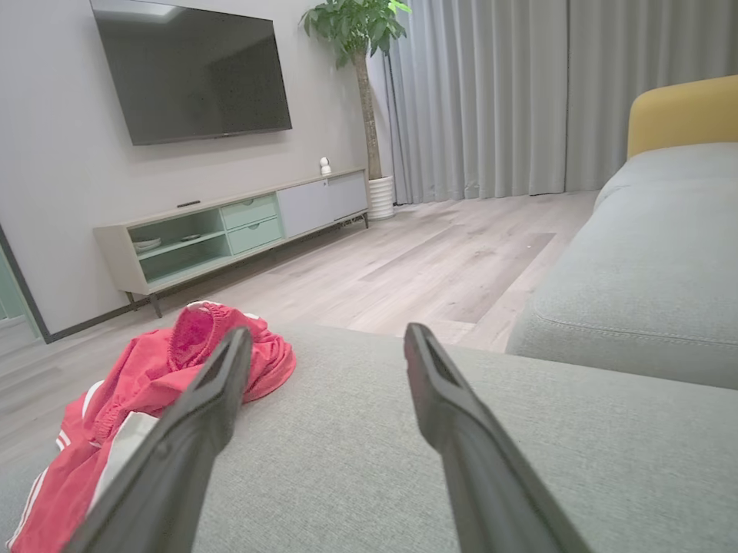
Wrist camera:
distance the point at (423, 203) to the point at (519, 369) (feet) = 12.8
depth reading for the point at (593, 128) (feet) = 10.7
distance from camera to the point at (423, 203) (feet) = 13.7
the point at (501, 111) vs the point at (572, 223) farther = point at (501, 111)
